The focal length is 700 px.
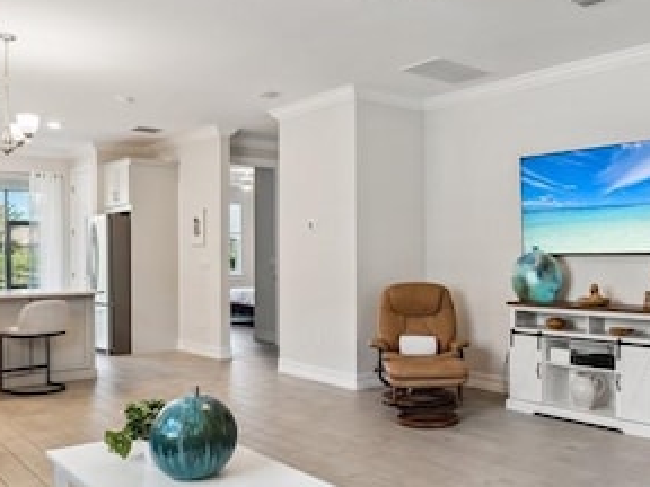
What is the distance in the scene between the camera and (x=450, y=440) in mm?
4388

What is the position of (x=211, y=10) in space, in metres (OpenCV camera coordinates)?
(-0.65, -1.39, 4.32)

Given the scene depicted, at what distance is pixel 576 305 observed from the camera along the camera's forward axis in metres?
4.89

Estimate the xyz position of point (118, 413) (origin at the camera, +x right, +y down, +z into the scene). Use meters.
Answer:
(-1.50, 1.28, 5.48)

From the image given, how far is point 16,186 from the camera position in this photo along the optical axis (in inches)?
410

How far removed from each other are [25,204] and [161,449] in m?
8.80

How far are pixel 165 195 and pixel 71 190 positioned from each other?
77.6 inches

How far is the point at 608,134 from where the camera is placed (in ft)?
16.4

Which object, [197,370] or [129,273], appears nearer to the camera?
[197,370]

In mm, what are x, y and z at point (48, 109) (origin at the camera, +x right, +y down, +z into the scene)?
(-2682, -1331, 7414)

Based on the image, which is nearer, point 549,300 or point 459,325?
point 549,300

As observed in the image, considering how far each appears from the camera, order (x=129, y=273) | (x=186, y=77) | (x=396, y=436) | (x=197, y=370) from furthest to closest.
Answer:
(x=129, y=273) → (x=197, y=370) → (x=186, y=77) → (x=396, y=436)

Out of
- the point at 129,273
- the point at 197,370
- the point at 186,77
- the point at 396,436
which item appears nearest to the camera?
the point at 396,436

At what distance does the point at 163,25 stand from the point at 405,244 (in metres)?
2.89

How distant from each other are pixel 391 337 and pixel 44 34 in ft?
10.7

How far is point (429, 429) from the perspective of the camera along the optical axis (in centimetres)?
467

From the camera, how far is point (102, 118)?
311 inches

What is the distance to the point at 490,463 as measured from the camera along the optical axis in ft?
12.7

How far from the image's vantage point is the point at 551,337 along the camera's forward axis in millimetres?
4975

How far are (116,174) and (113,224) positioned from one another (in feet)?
2.21

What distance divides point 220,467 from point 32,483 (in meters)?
1.89

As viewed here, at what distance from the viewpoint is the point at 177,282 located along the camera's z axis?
9238 millimetres

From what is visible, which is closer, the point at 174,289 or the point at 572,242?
the point at 572,242
